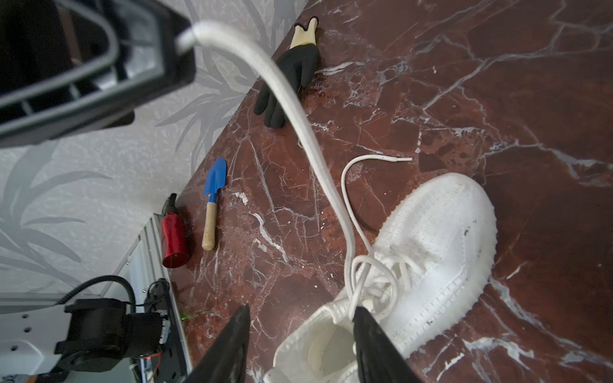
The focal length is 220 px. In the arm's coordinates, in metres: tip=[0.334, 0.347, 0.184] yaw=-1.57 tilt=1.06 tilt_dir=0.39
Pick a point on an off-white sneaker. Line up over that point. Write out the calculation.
Off-white sneaker: at (433, 249)
Where the gripper would land: (389, 313)
Gap right in the picture ≈ 0.054 m
Gap up in the picture ≈ 0.049 m
Picture right, in the arm's axes = (cos(yaw), sin(yaw)) = (cos(-1.57), sin(-1.57)) = (0.001, -1.000)
Picture up, in the arm's axes = (-sin(yaw), cos(yaw)) = (1.000, 0.001)
Move = gap right · picture right + gap up · picture up = 0.054 · (0.001, -1.000) + 0.049 · (1.000, 0.001) = (0.049, -0.054) m
Target = tip + move = (0.334, 0.347) + (0.049, -0.054) = (0.383, 0.293) m
Distance to move = √(0.049² + (-0.054)²) = 0.073 m
Lined up already (within 0.02 m)? 0.073 ≥ 0.02, so no
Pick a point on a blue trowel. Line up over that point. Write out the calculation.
Blue trowel: at (215, 177)
Where the gripper would land: (389, 313)
Gap right in the picture ≈ -0.324 m
Gap up in the picture ≈ 0.254 m
Picture right, in the arm's axes = (cos(yaw), sin(yaw)) = (cos(-1.57), sin(-1.57)) = (0.001, -1.000)
Picture up, in the arm's axes = (-sin(yaw), cos(yaw)) = (1.000, 0.001)
Move = gap right · picture right + gap up · picture up = -0.324 · (0.001, -1.000) + 0.254 · (1.000, 0.001) = (0.254, 0.324) m
Target = tip + move = (0.334, 0.347) + (0.254, 0.324) = (0.588, 0.671) m
Distance to move = √(0.254² + 0.324²) = 0.412 m
Lined up already (within 0.02 m)? 0.412 ≥ 0.02, so no
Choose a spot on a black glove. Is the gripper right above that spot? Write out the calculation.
Black glove: at (297, 63)
Where the gripper would land: (389, 313)
Gap right in the picture ≈ -0.084 m
Gap up in the picture ≈ 0.397 m
Picture right, in the arm's axes = (cos(yaw), sin(yaw)) = (cos(-1.57), sin(-1.57)) = (0.001, -1.000)
Picture up, in the arm's axes = (-sin(yaw), cos(yaw)) = (1.000, 0.001)
Move = gap right · picture right + gap up · picture up = -0.084 · (0.001, -1.000) + 0.397 · (1.000, 0.001) = (0.397, 0.084) m
Target = tip + move = (0.334, 0.347) + (0.397, 0.084) = (0.731, 0.431) m
Distance to move = √(0.397² + 0.084²) = 0.406 m
Lined up (within 0.02 m)? 0.406 ≥ 0.02, so no
